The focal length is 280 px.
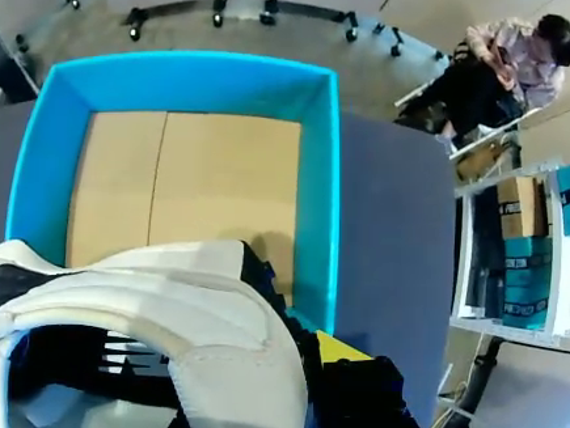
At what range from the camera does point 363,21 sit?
155.2 cm

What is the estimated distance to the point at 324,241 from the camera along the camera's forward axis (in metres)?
0.284

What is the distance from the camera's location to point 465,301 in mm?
1211

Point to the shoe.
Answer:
(184,316)

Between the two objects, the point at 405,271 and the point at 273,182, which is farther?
the point at 405,271

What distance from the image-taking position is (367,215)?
431 mm

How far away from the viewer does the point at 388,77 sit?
149.4cm

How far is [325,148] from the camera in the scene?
0.301m

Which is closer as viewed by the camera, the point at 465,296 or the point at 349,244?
the point at 349,244

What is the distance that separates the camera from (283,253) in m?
0.389

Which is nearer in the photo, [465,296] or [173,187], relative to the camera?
[173,187]

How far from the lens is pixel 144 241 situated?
0.350 metres

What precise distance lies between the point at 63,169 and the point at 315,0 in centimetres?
171.0

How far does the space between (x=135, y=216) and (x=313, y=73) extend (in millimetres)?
302

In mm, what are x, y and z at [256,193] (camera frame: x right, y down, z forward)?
(-41, -30, 393)

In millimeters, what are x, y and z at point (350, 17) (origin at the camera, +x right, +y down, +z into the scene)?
(398, -1261, 1397)

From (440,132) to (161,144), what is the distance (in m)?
1.238

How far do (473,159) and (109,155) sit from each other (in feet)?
5.696
